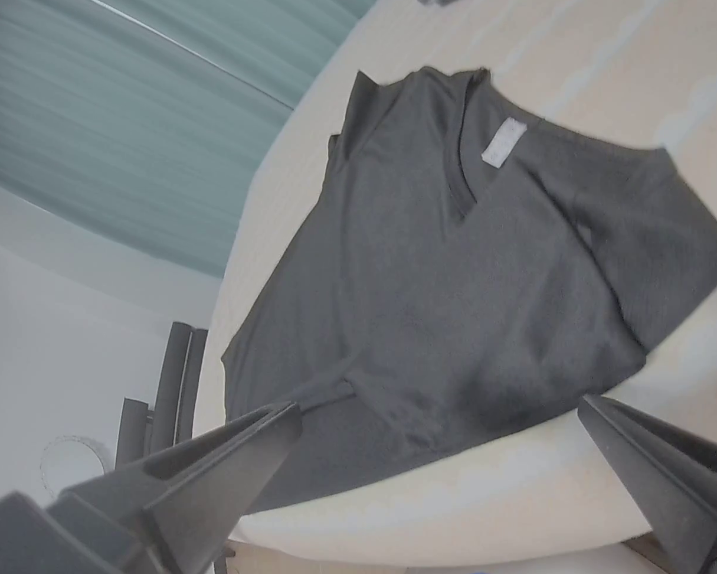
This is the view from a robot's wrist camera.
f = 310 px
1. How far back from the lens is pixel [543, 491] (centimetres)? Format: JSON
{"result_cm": 10.1}
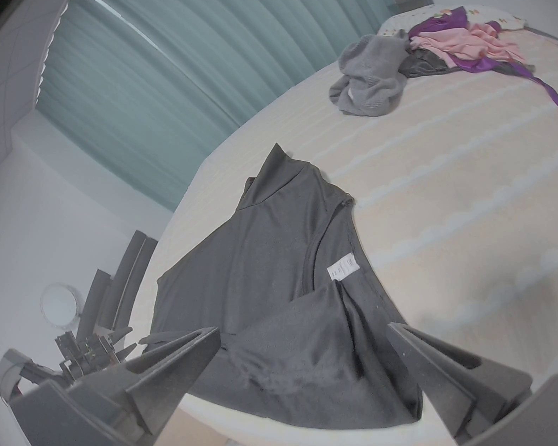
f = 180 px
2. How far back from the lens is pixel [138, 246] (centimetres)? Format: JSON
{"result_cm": 196.3}
